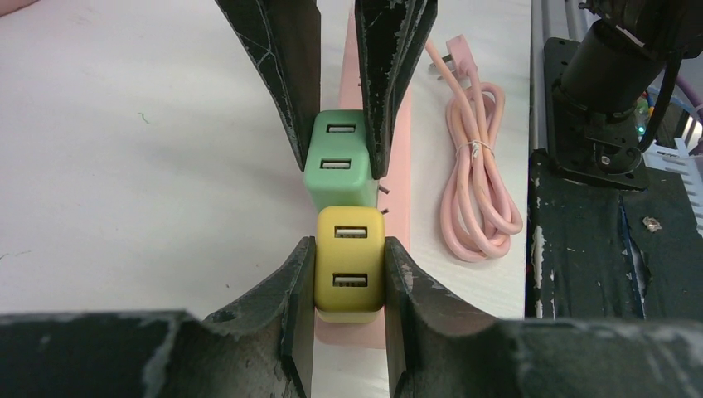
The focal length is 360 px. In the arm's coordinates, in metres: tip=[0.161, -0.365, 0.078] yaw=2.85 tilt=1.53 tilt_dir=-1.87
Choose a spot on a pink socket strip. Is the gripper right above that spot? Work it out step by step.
Pink socket strip: pixel (335, 333)
Spot straight below the gripper: (352, 244)
Gap right in the picture ≈ -0.007 m
Gap up in the picture ≈ -0.024 m
Picture right, in the arm's axes = (cos(yaw), sin(yaw)) = (cos(2.85), sin(2.85)) = (-0.958, 0.287)
Picture up, in the arm's axes = (-sin(yaw), cos(yaw)) = (-0.287, -0.958)
Move = gap right × picture right + gap up × picture up = -0.007 × (-0.958, 0.287) + (-0.024) × (-0.287, -0.958) = (0.014, 0.021) m
New position = tip + move = (0.161, -0.365) + (0.014, 0.021) = (0.175, -0.344) m
Length of the move = √(0.014² + 0.021²) = 0.025 m
Lined up (within 0.02 m)? 0.025 ≥ 0.02, so no
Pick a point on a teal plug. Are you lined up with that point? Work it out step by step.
Teal plug: pixel (340, 184)
Spot straight below the gripper: (352, 244)
Gap right in the picture ≈ -0.006 m
Gap up in the picture ≈ 0.013 m
Picture right, in the arm's axes = (cos(yaw), sin(yaw)) = (cos(2.85), sin(2.85)) = (-0.958, 0.287)
Picture up, in the arm's axes = (-sin(yaw), cos(yaw)) = (-0.287, -0.958)
Move = gap right × picture right + gap up × picture up = -0.006 × (-0.958, 0.287) + 0.013 × (-0.287, -0.958) = (0.002, -0.014) m
New position = tip + move = (0.161, -0.365) + (0.002, -0.014) = (0.163, -0.379) m
Length of the move = √(0.002² + (-0.014)²) = 0.014 m
Lined up (within 0.02 m)? 0.014 < 0.02, so yes
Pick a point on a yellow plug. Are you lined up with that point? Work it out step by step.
Yellow plug: pixel (350, 296)
Spot straight below the gripper: (352, 244)
Gap right in the picture ≈ -0.001 m
Gap up in the picture ≈ -0.027 m
Picture right, in the arm's axes = (cos(yaw), sin(yaw)) = (cos(2.85), sin(2.85)) = (-0.958, 0.287)
Picture up, in the arm's axes = (-sin(yaw), cos(yaw)) = (-0.287, -0.958)
Move = gap right × picture right + gap up × picture up = -0.001 × (-0.958, 0.287) + (-0.027) × (-0.287, -0.958) = (0.009, 0.026) m
New position = tip + move = (0.161, -0.365) + (0.009, 0.026) = (0.170, -0.339) m
Length of the move = √(0.009² + 0.026²) = 0.028 m
Lined up (within 0.02 m)? 0.028 ≥ 0.02, so no
